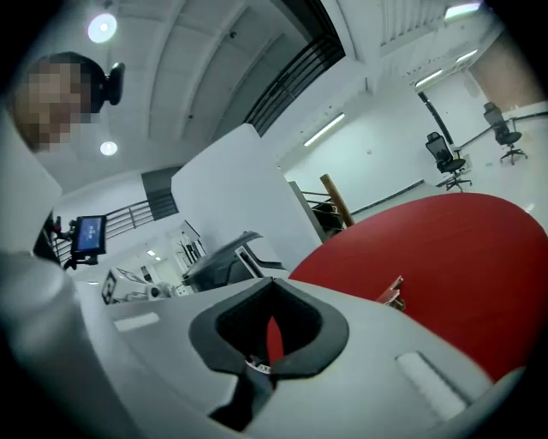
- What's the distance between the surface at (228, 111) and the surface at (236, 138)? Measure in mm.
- Around 4570 mm
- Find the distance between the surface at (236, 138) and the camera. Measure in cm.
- Around 120.0 cm
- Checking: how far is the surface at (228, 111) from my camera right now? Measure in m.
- Around 4.031 m
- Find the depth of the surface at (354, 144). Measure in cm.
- Around 253.6 cm
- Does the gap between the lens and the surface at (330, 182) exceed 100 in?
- No
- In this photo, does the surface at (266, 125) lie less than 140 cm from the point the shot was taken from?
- No
